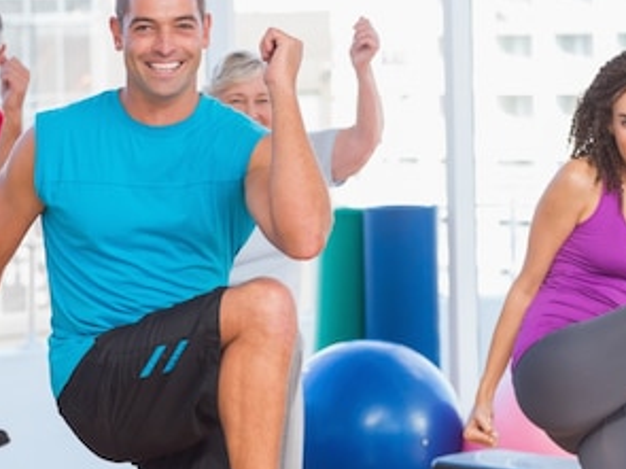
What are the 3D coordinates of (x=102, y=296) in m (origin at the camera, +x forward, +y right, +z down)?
(3.84, -0.38, 0.11)

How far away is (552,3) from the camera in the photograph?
27.1ft

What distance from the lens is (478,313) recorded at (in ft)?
27.6

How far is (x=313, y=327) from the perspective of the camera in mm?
8663

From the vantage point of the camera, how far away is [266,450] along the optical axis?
367cm

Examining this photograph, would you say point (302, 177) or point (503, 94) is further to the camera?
point (503, 94)

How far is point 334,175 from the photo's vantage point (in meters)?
5.56

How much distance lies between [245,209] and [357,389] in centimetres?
343

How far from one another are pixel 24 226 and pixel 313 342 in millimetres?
4572

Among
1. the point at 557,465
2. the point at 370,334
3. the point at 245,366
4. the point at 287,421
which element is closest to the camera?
the point at 245,366

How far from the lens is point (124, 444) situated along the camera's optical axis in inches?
150

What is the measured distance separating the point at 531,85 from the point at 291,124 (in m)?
4.77

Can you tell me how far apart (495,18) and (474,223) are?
0.82 meters

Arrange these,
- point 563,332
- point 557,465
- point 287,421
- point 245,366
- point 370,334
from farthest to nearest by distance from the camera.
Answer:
point 370,334, point 557,465, point 287,421, point 563,332, point 245,366

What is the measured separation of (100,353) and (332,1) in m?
5.08

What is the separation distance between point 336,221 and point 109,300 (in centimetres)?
406

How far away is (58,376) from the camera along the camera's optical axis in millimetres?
3848

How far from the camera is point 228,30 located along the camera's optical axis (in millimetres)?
8265

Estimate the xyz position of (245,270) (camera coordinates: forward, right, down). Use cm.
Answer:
(519, -17, 9)

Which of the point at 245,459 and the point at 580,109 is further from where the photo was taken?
the point at 580,109

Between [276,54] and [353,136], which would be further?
[353,136]

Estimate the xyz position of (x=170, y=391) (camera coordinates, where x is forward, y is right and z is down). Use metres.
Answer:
(3.71, -0.25, 0.28)

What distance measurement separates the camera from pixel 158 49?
380cm
